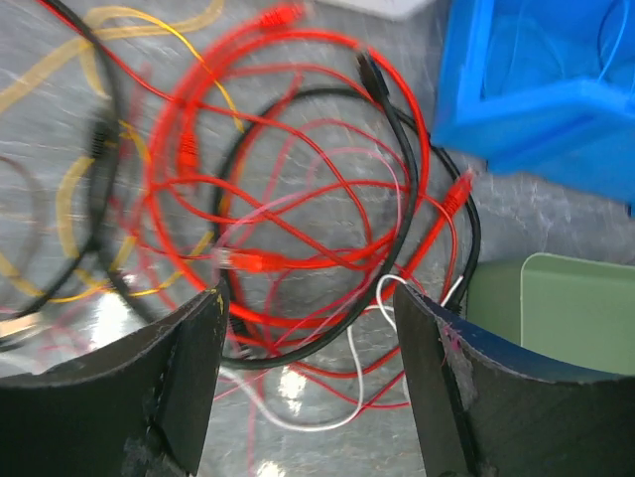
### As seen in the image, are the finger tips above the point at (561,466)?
yes

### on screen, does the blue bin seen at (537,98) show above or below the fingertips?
above

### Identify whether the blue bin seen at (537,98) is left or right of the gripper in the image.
right

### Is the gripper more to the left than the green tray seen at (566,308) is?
yes

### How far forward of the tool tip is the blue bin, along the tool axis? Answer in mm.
105

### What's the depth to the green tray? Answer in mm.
295

